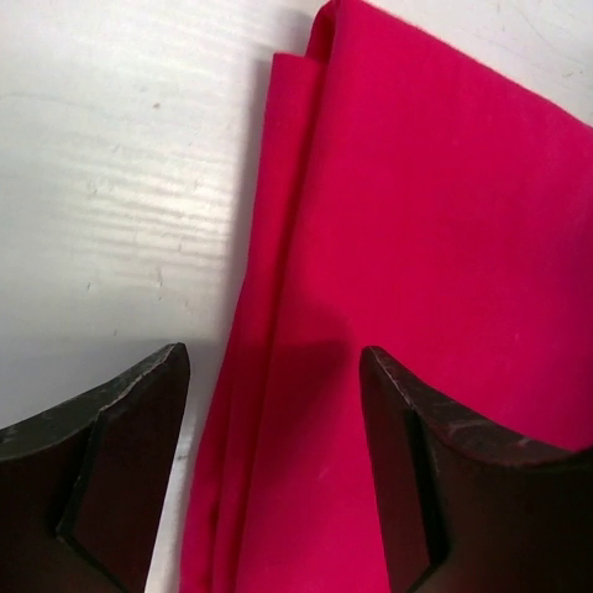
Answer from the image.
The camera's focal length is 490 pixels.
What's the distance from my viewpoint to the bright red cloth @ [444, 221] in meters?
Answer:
0.173 m
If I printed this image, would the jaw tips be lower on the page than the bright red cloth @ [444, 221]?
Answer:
yes
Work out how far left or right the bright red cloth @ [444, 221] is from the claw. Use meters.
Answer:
right by 0.060 m
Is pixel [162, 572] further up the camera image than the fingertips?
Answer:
no
